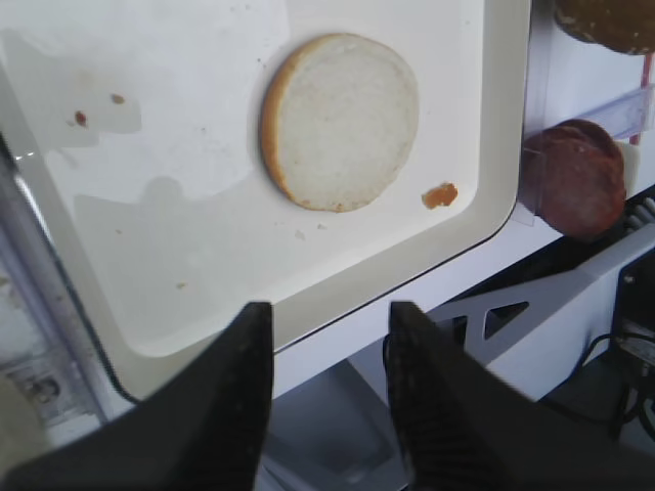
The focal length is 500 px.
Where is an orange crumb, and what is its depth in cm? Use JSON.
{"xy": [440, 195], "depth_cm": 31.1}
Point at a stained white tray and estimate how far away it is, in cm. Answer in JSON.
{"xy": [185, 205], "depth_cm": 22.3}
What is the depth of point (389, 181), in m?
0.268
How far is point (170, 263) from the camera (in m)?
0.230
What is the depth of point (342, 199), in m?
0.254
